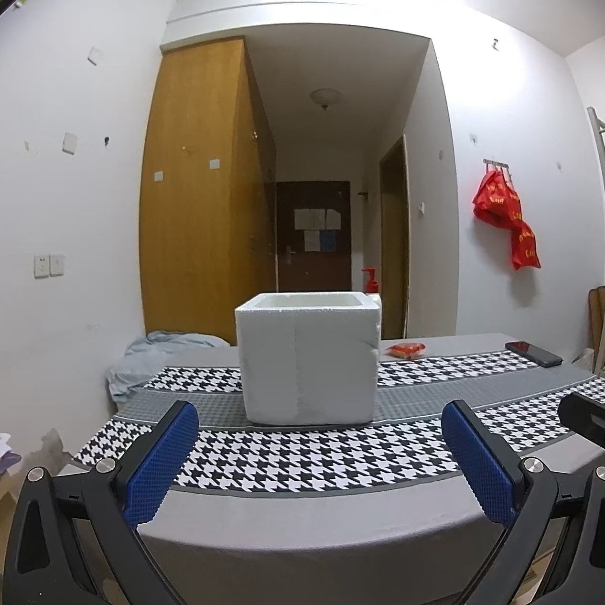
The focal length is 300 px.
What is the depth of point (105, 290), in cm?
117.5
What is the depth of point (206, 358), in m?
0.66
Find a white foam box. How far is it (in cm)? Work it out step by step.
Location: (307, 347)
Edge pixels: (240, 359), (377, 356)
Size in the image = √((377 - 240)² + (359 - 356)²) = 137 px
Actual size ≈ 17.4 cm
Depth = focal length · actual size / size in the image = 300 · 17.4 / 137 = 38.1 cm
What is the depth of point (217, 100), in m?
1.34
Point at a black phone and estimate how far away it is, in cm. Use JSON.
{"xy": [525, 349], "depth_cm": 60.1}
